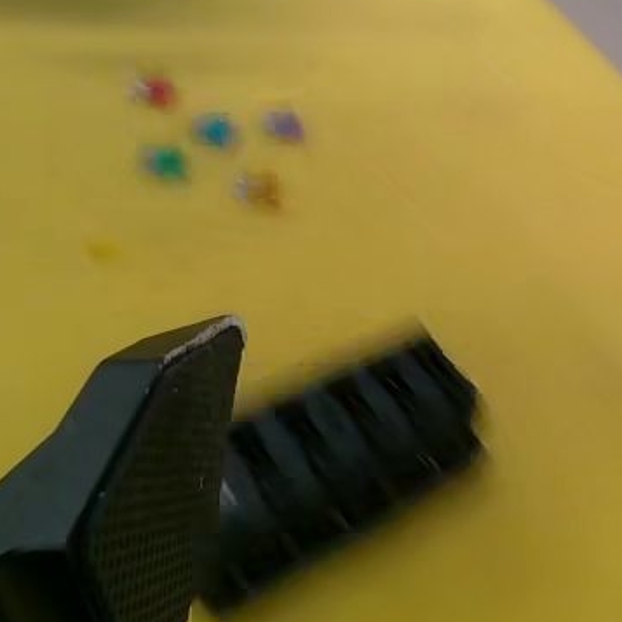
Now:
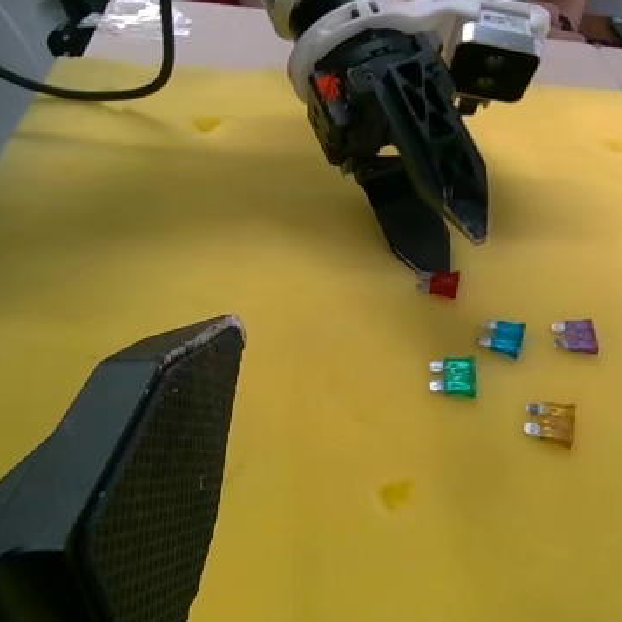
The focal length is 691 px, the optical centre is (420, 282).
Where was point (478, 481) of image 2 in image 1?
[178, 235]
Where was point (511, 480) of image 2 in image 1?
[211, 231]
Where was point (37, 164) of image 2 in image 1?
out of view
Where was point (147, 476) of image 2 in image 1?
on the gripper
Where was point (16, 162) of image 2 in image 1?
out of view
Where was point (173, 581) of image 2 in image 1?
on the gripper
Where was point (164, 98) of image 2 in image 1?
out of view
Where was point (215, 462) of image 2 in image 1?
on the gripper
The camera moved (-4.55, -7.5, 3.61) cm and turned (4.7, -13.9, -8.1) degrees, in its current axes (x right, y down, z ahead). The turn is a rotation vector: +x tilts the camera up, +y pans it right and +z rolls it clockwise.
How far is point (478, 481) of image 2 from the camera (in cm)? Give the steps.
Match in image 1: (178, 235)
Lens distortion: small
Corrected for the turn = (178, 235) rotated by (-4.7, 13.9, 8.1) degrees = (359, 272)
Disparity in y = 272 - 481 = -209 px
Pixels from centre = 272 - 282 = -10 px
Depth = (focal length · move down - pixels from centre · move ahead) / disparity = (691 · (-7.5) - (-10) · 3.61) / (-209) = (-5182.5 - (-36.1)) / (-209) = -5146.4 / (-209) = 24.6 cm
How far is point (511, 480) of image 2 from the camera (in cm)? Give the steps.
Match in image 1: (211, 231)
Lens distortion: small
Corrected for the turn = (211, 231) rotated by (-4.7, 13.9, 8.1) degrees = (389, 273)
Disparity in y = 273 - 480 = -207 px
Pixels from centre = 273 - 282 = -9 px
Depth = (focal length · move down - pixels from centre · move ahead) / disparity = (691 · (-7.5) - (-9) · 3.61) / (-207) = (-5182.5 - (-32.49)) / (-207) = -5150.01 / (-207) = 24.9 cm
